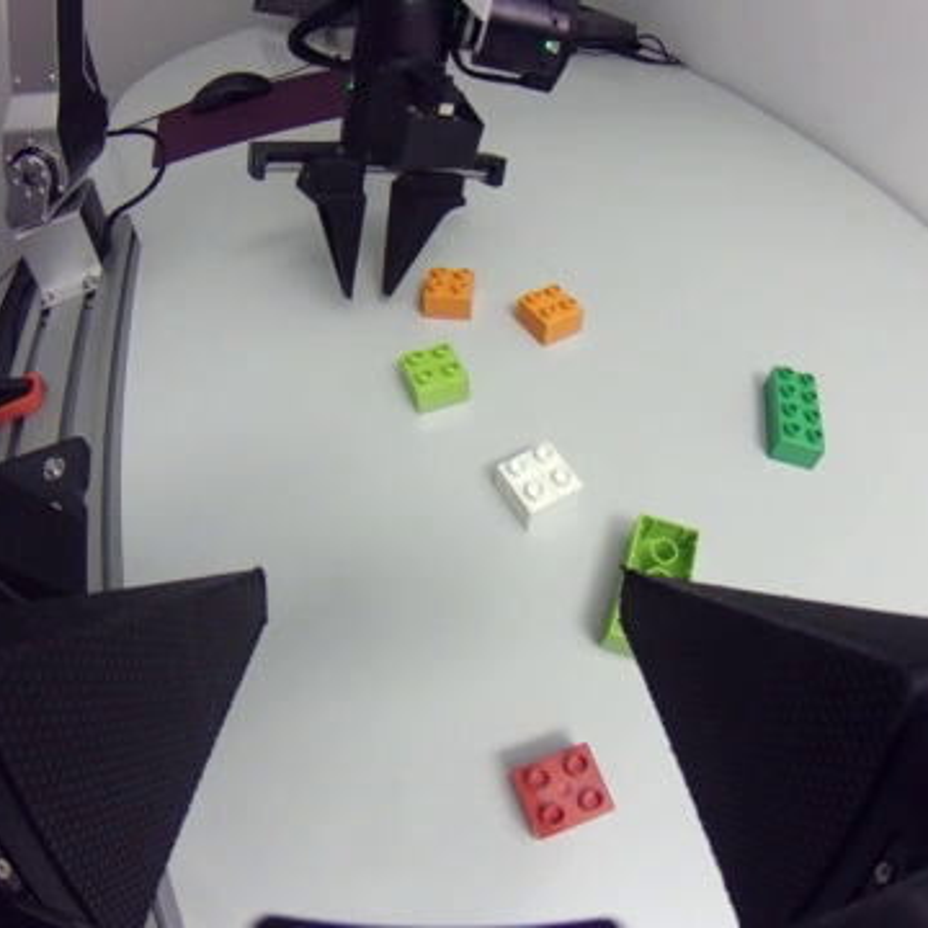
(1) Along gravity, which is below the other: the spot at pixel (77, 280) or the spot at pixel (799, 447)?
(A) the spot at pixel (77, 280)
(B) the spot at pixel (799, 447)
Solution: B
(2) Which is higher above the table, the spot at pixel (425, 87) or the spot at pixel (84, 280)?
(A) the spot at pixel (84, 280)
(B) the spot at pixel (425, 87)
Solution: B
